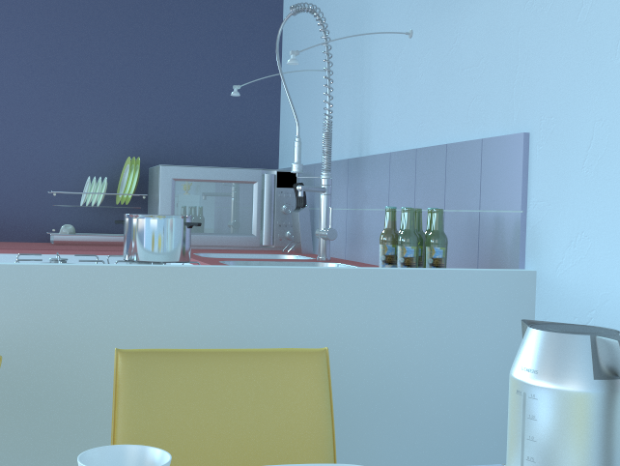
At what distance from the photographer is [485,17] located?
226cm

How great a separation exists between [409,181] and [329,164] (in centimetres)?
45

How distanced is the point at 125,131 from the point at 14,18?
69 cm

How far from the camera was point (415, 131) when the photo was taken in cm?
265

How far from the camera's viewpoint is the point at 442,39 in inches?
97.9

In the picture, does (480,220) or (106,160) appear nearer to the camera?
(480,220)

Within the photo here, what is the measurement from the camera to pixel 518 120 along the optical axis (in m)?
2.10

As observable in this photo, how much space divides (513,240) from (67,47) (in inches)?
96.8

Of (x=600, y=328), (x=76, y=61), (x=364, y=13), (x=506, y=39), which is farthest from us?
(x=76, y=61)

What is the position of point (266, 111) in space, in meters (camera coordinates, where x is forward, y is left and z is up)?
(4.07, 0.21, 0.58)

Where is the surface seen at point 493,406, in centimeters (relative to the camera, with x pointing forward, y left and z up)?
(199, -42, -40)

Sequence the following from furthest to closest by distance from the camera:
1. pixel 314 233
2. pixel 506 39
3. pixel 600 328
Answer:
pixel 314 233 > pixel 506 39 > pixel 600 328

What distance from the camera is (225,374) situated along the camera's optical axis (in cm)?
135

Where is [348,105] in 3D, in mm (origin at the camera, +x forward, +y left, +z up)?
(3210, -141, 474)

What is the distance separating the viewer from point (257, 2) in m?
4.04

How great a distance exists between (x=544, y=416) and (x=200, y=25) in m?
3.42

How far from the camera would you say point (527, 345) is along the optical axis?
2.77 feet

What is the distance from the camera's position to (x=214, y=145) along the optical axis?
399cm

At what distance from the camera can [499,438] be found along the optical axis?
1996mm

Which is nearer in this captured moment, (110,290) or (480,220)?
(110,290)

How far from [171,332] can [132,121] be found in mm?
2298

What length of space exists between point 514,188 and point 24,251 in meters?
1.92

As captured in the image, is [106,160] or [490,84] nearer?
[490,84]
